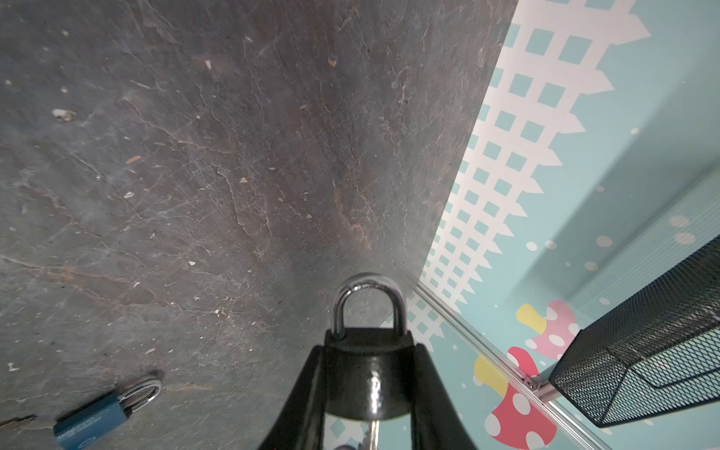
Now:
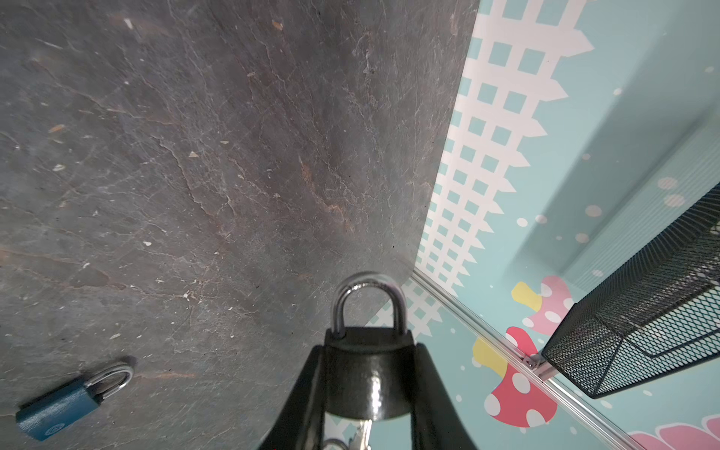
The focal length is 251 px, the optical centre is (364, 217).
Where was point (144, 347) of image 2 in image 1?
[173, 361]
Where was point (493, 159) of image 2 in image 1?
[506, 183]
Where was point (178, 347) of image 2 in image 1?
[202, 361]
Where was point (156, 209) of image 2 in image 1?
[204, 231]
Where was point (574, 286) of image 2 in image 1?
[580, 312]
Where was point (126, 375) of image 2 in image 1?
[155, 388]
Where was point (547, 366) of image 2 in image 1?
[549, 388]
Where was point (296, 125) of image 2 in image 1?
[334, 151]
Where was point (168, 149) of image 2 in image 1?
[223, 176]
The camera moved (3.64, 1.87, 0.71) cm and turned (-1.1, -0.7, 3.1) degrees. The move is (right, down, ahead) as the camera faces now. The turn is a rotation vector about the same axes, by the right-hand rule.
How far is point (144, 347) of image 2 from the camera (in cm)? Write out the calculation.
Same point in image 1: (173, 361)
Lens distortion: small, but non-square pixels can throw off triangulation
Depth ≈ 24.3 cm
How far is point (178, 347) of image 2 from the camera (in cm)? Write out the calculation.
Same point in image 1: (202, 361)
Lens distortion: small, but non-square pixels can throw off triangulation
Depth ≈ 27.2 cm
